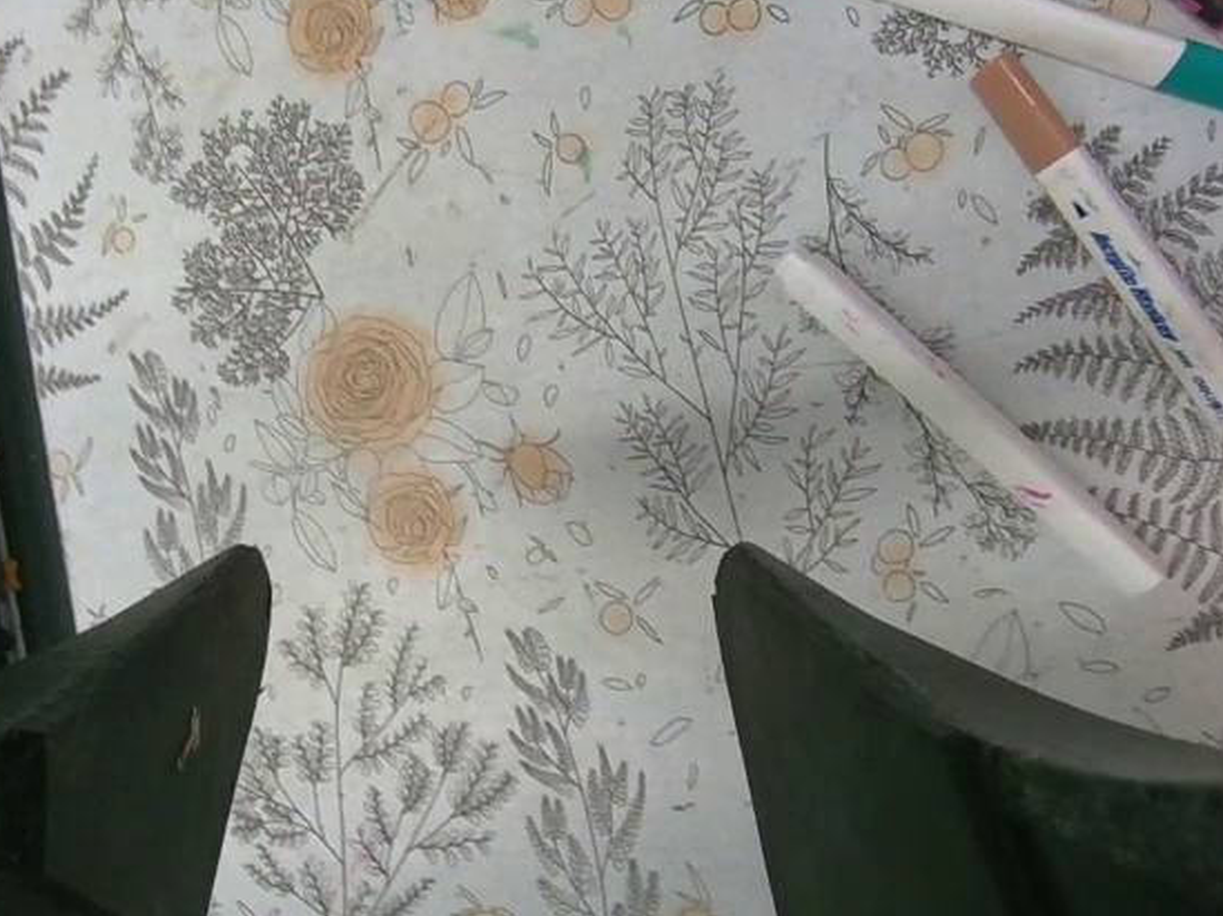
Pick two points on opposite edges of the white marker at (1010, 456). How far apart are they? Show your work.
Physical span ≈ 12.4 cm
Edges: (788, 256), (1153, 586)
Span in the image = √((1153 − 788)² + (586 − 256)²) = 492 px
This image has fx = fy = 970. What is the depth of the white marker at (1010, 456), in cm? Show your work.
Distance from the camera = focal length × physical span ÷ span in the image = 970 × 12.4 ÷ 492 = 24.4 cm
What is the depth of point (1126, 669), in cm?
24.7
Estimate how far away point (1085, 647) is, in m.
0.249
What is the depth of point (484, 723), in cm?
27.8
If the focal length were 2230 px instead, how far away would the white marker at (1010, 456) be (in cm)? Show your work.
Distance from the camera = focal length × physical span ÷ span in the image = 2230 × 12.4 ÷ 492 = 56.2 cm
